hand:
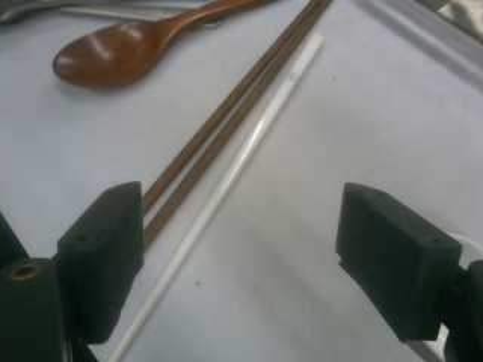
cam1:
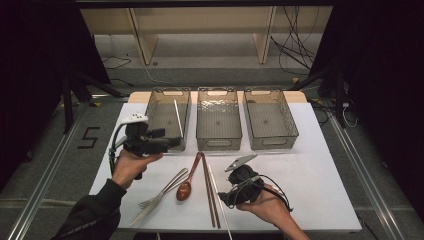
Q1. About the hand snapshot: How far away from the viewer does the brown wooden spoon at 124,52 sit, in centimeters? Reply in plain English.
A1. The distance between the lens and the brown wooden spoon at 124,52 is 17.9 centimetres.

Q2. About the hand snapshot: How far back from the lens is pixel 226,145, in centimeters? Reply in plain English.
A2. From the look of it, pixel 226,145 is 18.2 centimetres from the camera.

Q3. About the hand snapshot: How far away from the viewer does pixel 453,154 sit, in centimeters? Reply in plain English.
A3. The estimated depth of pixel 453,154 from the camera is 17.9 centimetres.

